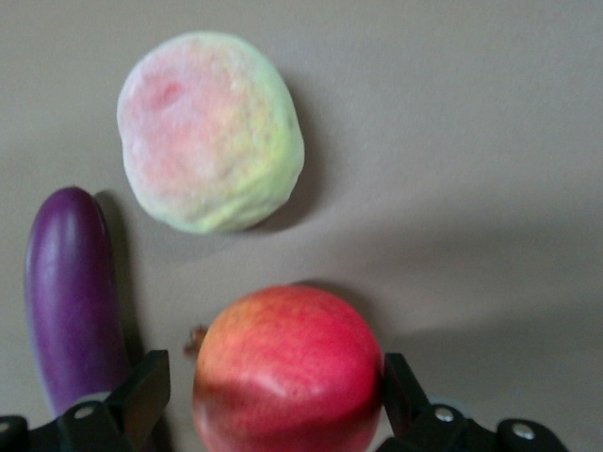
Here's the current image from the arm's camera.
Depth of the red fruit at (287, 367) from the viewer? Approximately 124 mm
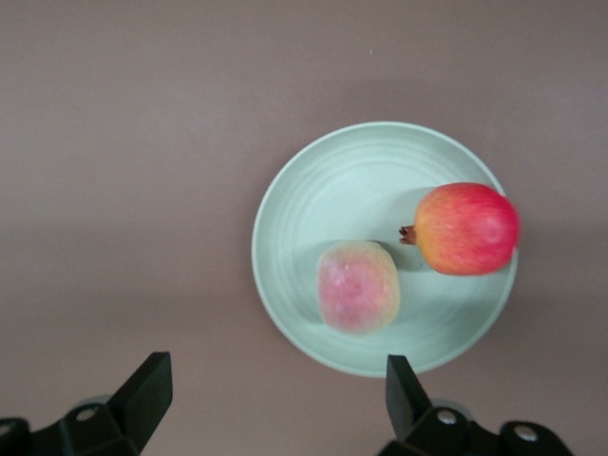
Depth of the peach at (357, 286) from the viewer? Approximately 288 mm
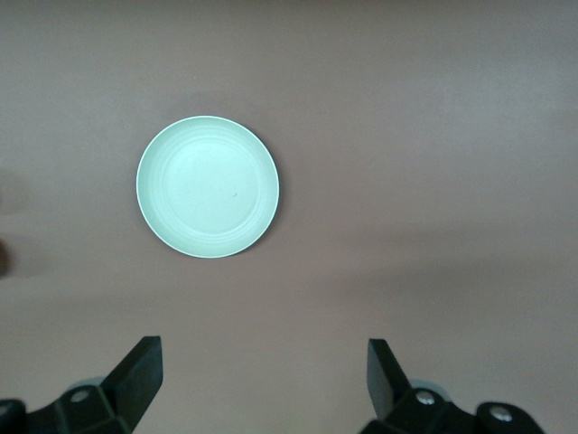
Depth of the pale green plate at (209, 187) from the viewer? Approximately 578 mm
